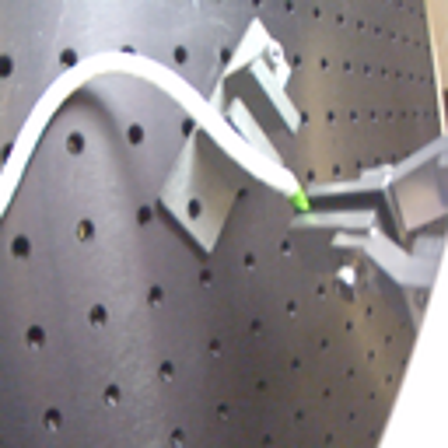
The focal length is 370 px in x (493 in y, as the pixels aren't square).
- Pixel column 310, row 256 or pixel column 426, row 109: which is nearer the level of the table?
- Pixel column 426, row 109 is lower.
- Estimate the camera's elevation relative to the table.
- The camera is at 133 mm.
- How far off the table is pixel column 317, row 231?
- Its height is 55 mm.
